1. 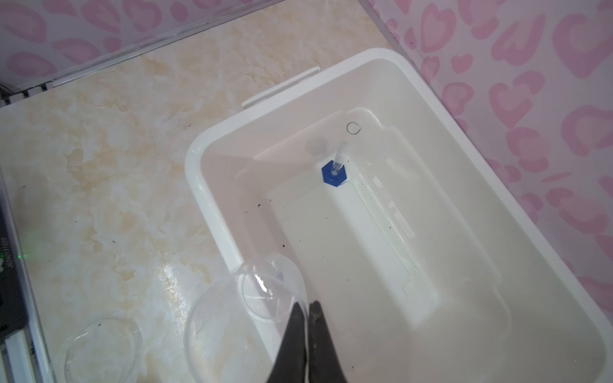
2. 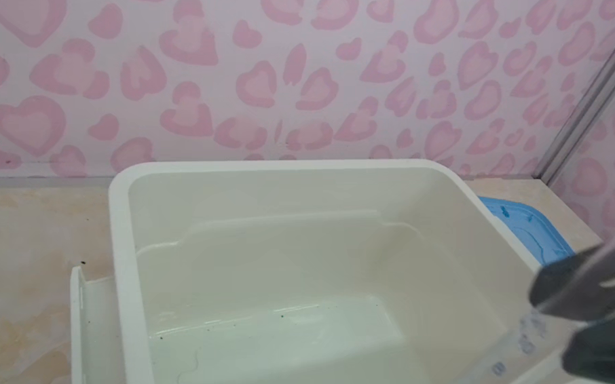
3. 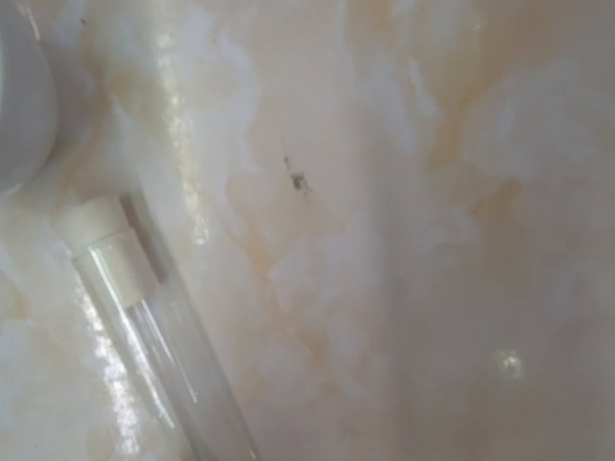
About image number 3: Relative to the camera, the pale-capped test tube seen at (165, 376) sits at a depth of 9.6 centimeters.
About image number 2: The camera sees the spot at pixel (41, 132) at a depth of 52.8 centimeters.
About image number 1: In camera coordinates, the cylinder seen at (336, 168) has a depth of 35.9 centimeters.
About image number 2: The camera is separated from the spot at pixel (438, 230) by 46.6 centimeters.
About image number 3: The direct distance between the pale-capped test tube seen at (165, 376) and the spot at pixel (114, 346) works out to 1.4 centimeters.
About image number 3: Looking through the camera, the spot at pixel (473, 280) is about 10.7 centimeters away.
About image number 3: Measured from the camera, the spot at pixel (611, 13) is 10.8 centimeters away.
